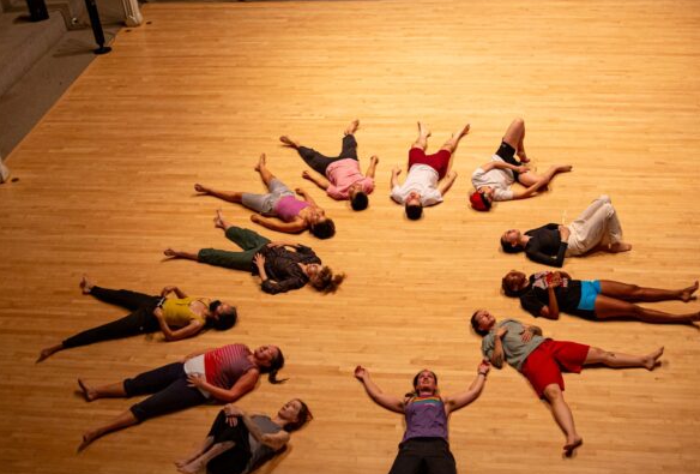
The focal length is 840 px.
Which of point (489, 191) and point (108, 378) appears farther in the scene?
point (489, 191)

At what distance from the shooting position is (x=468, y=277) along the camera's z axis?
5794 millimetres

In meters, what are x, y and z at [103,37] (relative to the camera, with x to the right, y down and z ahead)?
(-2.64, -2.13, 9.08)

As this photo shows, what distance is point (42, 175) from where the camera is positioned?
7.20 meters

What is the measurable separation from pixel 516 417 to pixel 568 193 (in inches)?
90.9

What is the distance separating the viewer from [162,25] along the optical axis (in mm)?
9516

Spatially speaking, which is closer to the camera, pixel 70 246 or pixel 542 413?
pixel 542 413

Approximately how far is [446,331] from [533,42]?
4.35 meters

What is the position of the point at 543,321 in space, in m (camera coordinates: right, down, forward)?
(1.25, 0.54, 5.38)

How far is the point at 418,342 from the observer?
5.33m

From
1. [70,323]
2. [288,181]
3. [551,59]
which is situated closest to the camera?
[70,323]

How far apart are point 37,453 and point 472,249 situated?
10.4 ft

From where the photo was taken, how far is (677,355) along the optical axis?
5.09 meters

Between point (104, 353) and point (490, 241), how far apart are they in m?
2.79

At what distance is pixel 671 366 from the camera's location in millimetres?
5027

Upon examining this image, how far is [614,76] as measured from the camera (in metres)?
7.97

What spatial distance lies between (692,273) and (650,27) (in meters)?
4.00

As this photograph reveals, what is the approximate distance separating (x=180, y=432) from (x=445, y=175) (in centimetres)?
308

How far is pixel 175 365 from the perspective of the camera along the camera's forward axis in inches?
200

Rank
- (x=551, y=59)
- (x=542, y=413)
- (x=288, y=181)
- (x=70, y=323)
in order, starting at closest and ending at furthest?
(x=542, y=413) → (x=70, y=323) → (x=288, y=181) → (x=551, y=59)

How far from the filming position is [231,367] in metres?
5.05

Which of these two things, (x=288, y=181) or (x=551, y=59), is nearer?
(x=288, y=181)

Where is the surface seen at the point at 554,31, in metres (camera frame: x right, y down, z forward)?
(2.15, -2.16, 8.81)
